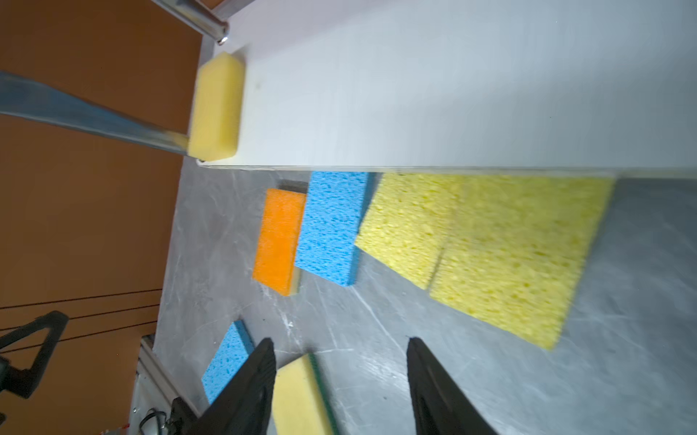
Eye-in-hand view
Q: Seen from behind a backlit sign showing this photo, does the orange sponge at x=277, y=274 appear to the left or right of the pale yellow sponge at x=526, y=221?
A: Right
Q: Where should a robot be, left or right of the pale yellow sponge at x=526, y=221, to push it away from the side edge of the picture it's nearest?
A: Right
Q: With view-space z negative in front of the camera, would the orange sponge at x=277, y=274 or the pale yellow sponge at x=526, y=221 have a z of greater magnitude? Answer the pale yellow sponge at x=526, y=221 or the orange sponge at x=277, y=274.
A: The orange sponge
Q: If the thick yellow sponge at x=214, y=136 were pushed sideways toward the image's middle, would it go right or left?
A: Right
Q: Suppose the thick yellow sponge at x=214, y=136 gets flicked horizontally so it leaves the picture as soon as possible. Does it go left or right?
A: Left
